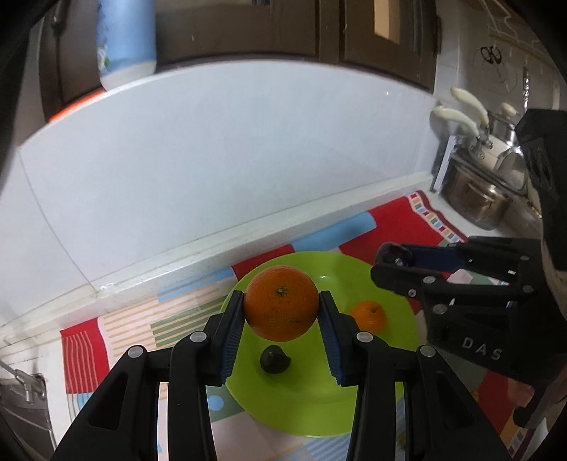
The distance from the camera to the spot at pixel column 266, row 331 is 96 mm.
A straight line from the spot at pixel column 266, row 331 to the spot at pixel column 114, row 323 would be 239 mm long.
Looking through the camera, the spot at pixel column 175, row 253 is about 237 mm away.
